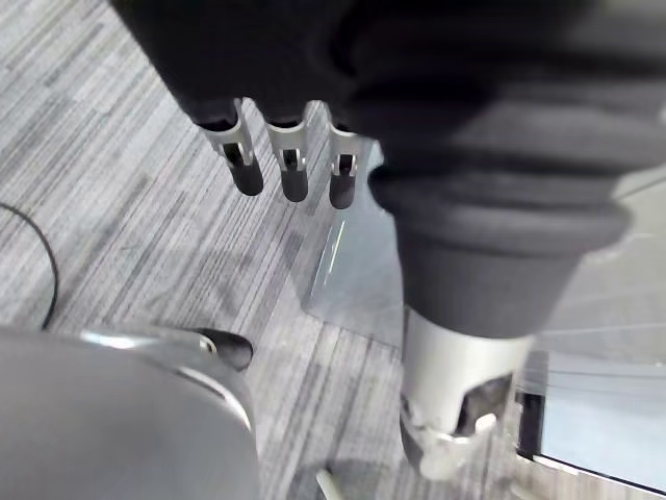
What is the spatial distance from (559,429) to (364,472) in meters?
0.395

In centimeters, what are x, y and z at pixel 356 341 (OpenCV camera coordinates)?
(3.3, 15.5, 61.1)

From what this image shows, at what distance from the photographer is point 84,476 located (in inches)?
4.76

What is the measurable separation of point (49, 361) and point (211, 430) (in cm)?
9.6

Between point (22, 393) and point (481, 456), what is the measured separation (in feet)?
2.334

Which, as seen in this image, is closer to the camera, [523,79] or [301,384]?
[523,79]

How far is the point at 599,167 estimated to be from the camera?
47 mm

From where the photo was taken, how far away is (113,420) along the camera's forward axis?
0.470 ft

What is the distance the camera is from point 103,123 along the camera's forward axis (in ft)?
1.995

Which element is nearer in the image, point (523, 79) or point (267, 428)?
point (523, 79)

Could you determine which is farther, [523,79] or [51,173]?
[51,173]

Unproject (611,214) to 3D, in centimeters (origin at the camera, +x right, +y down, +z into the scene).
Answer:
(4.6, -0.8, 5.3)

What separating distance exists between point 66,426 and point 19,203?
62.9 centimetres

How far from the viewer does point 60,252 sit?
1.752 ft

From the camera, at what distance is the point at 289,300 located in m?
0.600

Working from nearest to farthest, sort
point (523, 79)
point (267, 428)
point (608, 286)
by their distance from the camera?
point (523, 79) → point (608, 286) → point (267, 428)

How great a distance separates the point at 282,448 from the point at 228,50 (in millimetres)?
599

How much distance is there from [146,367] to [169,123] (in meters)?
0.608

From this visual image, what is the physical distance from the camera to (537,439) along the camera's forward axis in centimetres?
64.3

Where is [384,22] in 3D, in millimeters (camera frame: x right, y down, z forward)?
(7, -35, 47)

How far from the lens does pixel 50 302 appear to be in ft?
1.681

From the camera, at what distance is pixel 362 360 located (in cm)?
60.5

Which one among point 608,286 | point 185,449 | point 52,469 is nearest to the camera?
point 52,469
